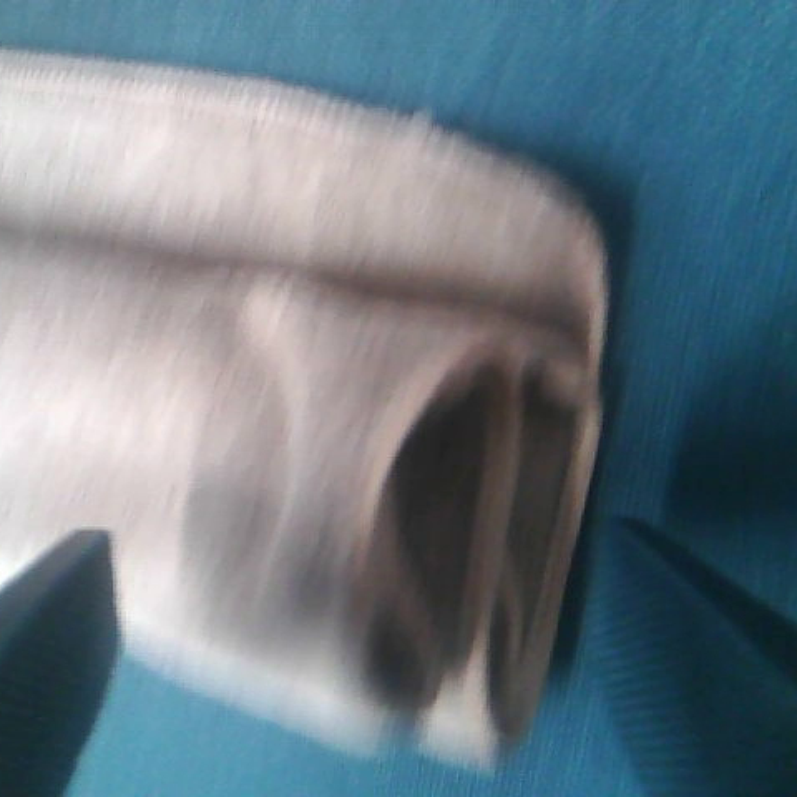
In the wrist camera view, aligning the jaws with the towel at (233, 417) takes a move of 0.7in to the left and 0.8in up.
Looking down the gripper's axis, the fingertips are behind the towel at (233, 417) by 0.6in.
